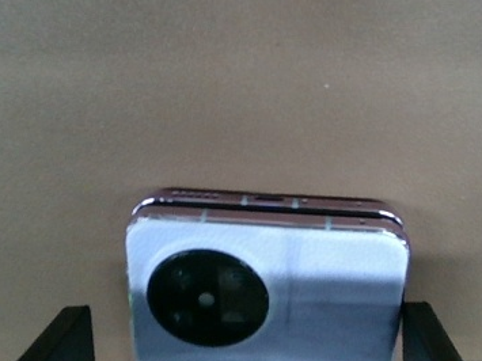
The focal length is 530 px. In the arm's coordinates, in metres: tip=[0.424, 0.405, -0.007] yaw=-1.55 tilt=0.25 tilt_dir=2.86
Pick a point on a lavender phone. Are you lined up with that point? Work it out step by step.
Lavender phone: at (268, 338)
Going straight down, the gripper lands at: (248, 312)
Error right in the picture ≈ 0.008 m
Error up in the picture ≈ 0.008 m (as if seen from straight overhead; perspective puts the point's pixel below the landing spot)
Picture right, in the arm's axes = (cos(yaw), sin(yaw)) = (cos(-1.55), sin(-1.55)) = (0.021, -1.000)
Picture up, in the arm's axes = (-sin(yaw), cos(yaw)) = (1.000, 0.021)
Move = error right × picture right + error up × picture up = 0.008 × (0.021, -1.000) + 0.008 × (1.000, 0.021) = (0.008, -0.008) m
Target = tip + move = (0.424, 0.405) + (0.008, -0.008) = (0.432, 0.397) m
Distance to move = √(0.008² + (-0.008)²) = 0.011 m
Lined up (within 0.02 m)? 0.011 < 0.02, so yes
